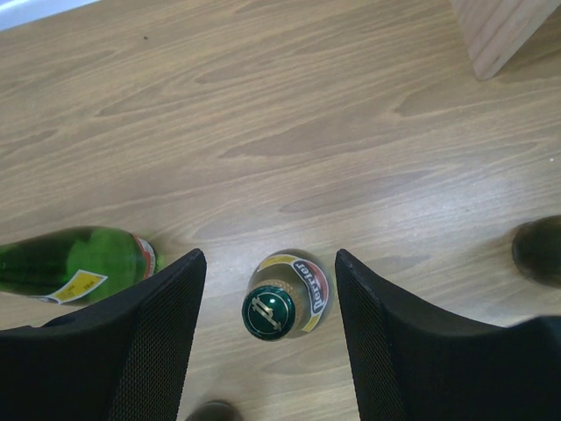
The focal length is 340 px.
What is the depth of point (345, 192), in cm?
34.7
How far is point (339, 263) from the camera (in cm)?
13.7
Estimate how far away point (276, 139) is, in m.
0.363
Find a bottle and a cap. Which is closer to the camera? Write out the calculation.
Bottle: pixel (82, 265), depth ≈ 24.6 cm
Cap: pixel (269, 309), depth ≈ 15.6 cm
Compare the depths: 15.6 < 24.6
Closer: cap
